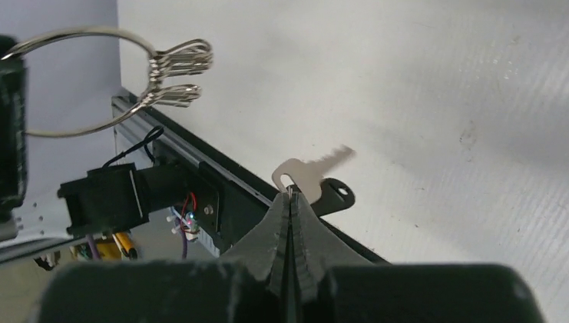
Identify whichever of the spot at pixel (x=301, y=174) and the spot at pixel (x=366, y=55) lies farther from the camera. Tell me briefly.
The farther one is the spot at pixel (x=301, y=174).

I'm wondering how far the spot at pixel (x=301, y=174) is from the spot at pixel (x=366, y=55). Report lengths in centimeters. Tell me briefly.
The distance is about 11.9 cm.

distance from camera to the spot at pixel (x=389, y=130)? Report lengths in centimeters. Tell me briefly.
Close to 23.8 cm.

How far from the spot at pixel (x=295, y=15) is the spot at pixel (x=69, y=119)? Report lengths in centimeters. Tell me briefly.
It comes to 56.4 cm.

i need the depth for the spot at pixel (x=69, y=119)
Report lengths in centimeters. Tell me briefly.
Roughly 64.9 cm.

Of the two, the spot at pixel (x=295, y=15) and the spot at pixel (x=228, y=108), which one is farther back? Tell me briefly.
The spot at pixel (x=228, y=108) is farther.

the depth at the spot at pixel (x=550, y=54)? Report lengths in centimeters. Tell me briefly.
Close to 16.3 cm.

